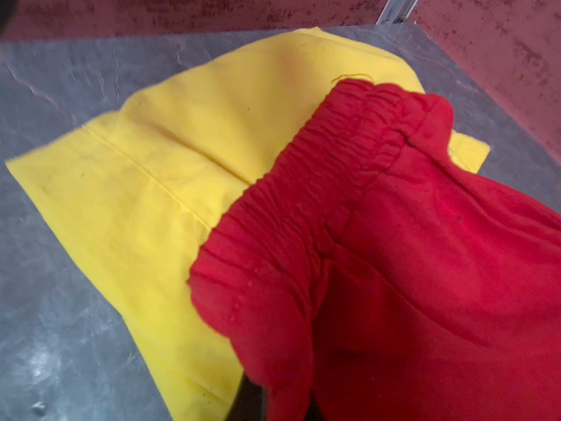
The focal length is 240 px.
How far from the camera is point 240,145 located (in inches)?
6.59

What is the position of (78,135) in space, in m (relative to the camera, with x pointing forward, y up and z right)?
(0.146, 0.046, -0.132)

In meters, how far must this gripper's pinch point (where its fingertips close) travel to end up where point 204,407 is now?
0.06

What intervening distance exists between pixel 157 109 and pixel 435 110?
0.616 ft

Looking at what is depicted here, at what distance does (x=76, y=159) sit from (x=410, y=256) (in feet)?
0.67

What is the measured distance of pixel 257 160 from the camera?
0.541 ft

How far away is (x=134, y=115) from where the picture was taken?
0.526 ft

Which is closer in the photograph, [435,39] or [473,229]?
[473,229]

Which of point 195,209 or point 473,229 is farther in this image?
point 473,229

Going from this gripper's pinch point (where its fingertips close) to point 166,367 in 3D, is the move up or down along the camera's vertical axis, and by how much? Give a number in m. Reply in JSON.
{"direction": "down", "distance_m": 0.027}

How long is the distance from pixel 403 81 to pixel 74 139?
25.1 centimetres

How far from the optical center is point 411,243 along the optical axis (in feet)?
0.47

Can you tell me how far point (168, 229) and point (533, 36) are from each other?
508mm

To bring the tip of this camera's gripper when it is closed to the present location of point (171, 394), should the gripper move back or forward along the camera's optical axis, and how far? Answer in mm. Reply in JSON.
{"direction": "forward", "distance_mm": 24}

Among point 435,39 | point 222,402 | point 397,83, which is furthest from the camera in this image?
point 435,39

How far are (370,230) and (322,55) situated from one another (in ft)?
0.52

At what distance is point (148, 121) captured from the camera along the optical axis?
16.3 cm

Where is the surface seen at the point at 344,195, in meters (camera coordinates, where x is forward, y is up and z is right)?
(0.129, 0.008, 0.034)

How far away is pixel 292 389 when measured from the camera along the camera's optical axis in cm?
6.5

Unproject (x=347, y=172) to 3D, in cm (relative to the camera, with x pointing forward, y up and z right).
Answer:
(12.8, 1.9, 3.5)

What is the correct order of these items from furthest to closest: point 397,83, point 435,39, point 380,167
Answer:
point 435,39 > point 397,83 > point 380,167

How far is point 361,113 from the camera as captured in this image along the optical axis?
13.3cm

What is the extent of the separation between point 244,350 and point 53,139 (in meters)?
0.20

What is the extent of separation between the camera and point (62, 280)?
13.2 cm

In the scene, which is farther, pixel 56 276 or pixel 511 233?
pixel 511 233

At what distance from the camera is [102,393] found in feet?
0.38

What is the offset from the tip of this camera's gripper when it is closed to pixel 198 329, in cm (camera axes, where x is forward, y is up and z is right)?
(2.2, -0.7, -3.5)
